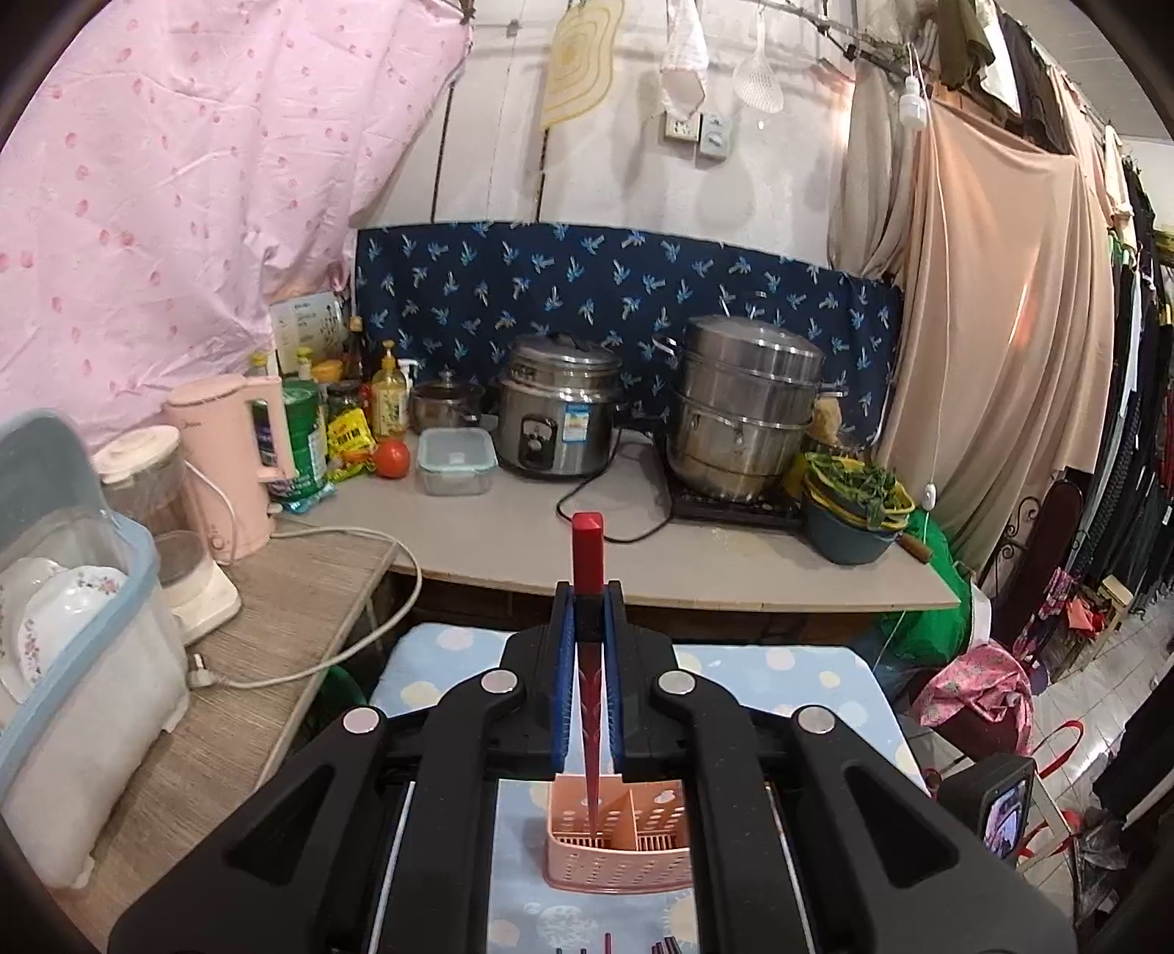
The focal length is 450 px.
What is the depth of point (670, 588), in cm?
65.7
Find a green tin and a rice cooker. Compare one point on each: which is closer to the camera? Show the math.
Green tin: at (301, 441), depth ≈ 64.0 cm
Rice cooker: at (556, 417), depth ≈ 84.0 cm
Comparison: 64.0 < 84.0
Answer: green tin
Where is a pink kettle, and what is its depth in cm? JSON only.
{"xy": [233, 470], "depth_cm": 47.6}
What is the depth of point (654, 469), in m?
1.036
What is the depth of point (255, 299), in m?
0.678
